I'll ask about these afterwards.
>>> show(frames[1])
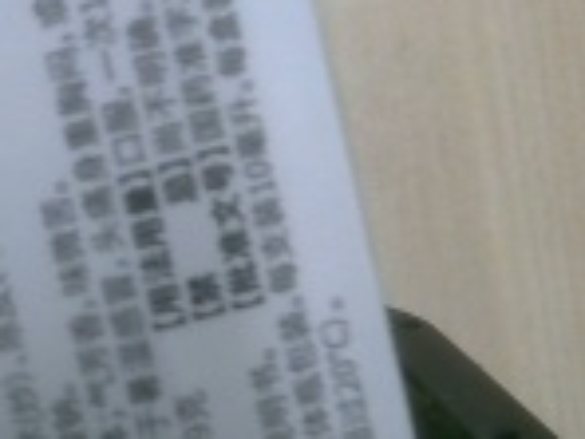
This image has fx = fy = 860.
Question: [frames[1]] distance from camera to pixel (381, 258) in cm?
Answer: 15.2

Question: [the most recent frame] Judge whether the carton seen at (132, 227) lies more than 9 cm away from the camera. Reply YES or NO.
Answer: NO

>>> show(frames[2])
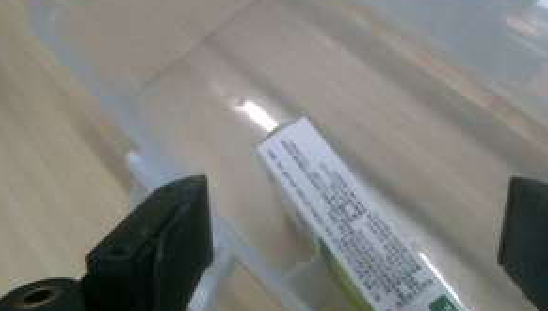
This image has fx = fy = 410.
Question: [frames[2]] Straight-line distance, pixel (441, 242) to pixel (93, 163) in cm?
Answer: 24.9

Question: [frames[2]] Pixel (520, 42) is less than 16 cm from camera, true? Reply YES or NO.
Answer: NO

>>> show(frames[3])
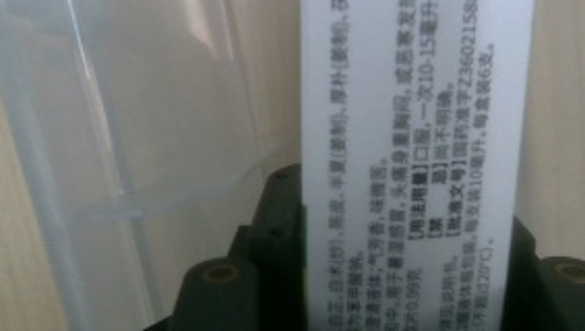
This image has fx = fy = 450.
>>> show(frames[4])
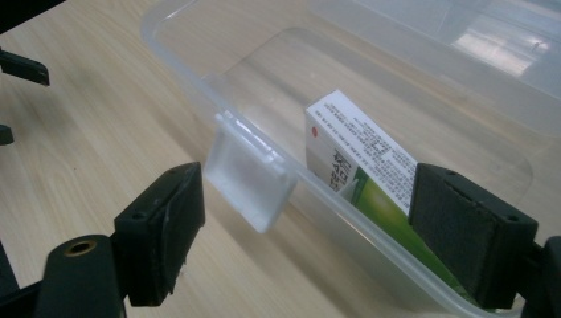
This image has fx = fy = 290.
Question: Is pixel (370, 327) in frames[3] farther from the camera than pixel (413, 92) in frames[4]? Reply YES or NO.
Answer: NO

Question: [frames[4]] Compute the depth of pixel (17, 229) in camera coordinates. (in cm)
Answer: 27.0

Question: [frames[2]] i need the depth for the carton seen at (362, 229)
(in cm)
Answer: 15.9

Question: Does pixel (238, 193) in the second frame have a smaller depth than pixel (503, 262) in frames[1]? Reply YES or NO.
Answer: NO

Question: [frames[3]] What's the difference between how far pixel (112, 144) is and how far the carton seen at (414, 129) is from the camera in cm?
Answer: 10.5

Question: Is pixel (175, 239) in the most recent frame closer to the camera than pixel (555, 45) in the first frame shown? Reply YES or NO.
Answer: YES

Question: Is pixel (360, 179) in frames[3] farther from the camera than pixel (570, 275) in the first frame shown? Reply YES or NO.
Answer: NO

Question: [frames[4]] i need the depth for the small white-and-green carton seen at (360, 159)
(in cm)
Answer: 16.0

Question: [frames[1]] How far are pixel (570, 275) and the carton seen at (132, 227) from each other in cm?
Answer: 12.0

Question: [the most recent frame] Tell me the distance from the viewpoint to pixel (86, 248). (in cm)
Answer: 6.3

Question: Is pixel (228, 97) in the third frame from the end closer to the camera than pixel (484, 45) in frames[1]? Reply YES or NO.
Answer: NO

